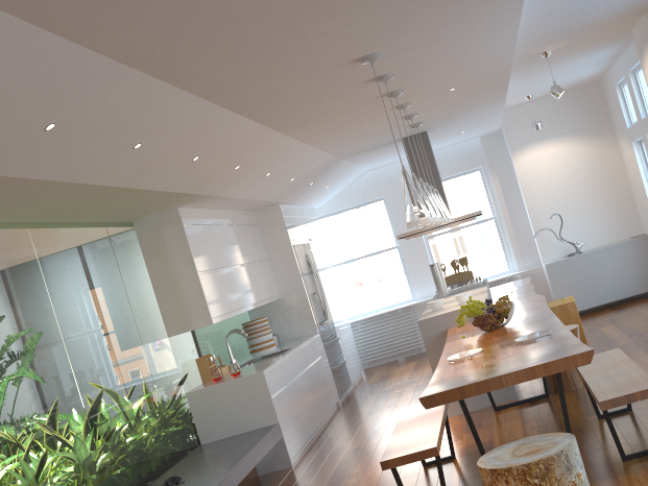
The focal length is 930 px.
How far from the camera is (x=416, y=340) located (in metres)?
12.2

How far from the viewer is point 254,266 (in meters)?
9.30

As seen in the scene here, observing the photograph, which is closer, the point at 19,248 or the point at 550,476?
the point at 550,476

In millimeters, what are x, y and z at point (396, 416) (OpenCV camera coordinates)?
(646, 1559, 8227)

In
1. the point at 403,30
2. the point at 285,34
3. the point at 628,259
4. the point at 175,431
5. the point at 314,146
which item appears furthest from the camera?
the point at 628,259

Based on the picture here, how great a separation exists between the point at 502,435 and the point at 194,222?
3175 millimetres

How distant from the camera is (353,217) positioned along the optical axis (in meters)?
12.6

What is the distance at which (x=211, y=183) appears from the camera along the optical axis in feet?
23.1

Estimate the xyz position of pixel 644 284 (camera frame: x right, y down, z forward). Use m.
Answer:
(3.86, 0.49, 10.89)

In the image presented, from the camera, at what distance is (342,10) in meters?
4.15

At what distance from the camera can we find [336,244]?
12.6 metres

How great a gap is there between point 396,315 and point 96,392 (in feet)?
21.9

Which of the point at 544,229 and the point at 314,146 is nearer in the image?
the point at 314,146

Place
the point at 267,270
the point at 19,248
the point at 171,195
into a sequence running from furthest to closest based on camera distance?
the point at 267,270
the point at 171,195
the point at 19,248

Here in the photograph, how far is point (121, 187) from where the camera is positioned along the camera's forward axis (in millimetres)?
5630

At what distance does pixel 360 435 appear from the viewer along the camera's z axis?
25.8ft

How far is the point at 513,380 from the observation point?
446 centimetres

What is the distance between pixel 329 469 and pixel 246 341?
264 centimetres

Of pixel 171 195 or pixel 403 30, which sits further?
pixel 171 195

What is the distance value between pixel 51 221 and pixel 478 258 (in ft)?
23.5

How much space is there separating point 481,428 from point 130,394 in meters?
2.53

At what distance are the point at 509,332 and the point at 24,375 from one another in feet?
9.79

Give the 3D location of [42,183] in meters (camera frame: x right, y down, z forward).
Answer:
(-1.40, -0.30, 4.73)
